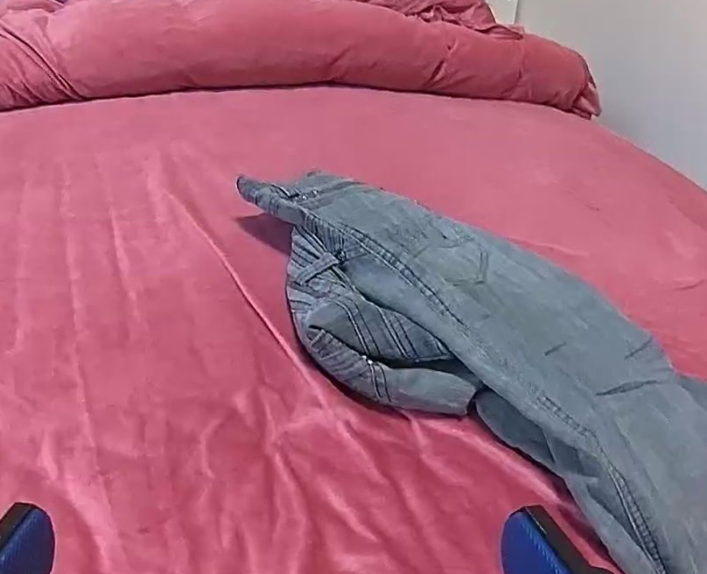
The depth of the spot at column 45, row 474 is 28.5 centimetres.
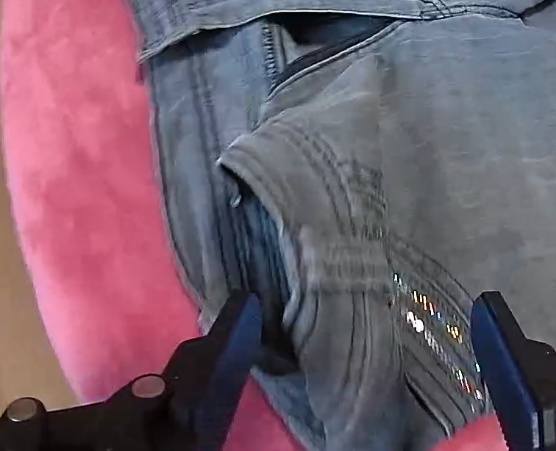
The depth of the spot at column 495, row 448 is 16.4 centimetres.
